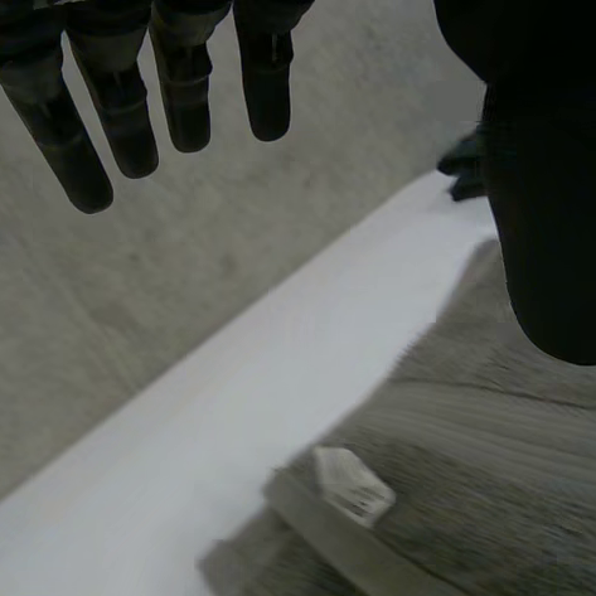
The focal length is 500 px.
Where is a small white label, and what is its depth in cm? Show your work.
Location: (352, 488)
Edges: (329, 502), (365, 465)
Apparent size = √((365 − 329)² + (502 − 465)²) = 52 px
Real size ≈ 2.7 cm
Distance from the camera = focal length × real size ÷ apparent size = 500 × 2.7 ÷ 52 = 26.0 cm
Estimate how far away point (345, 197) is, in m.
0.858
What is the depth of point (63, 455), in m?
0.595
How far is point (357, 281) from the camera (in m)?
0.570
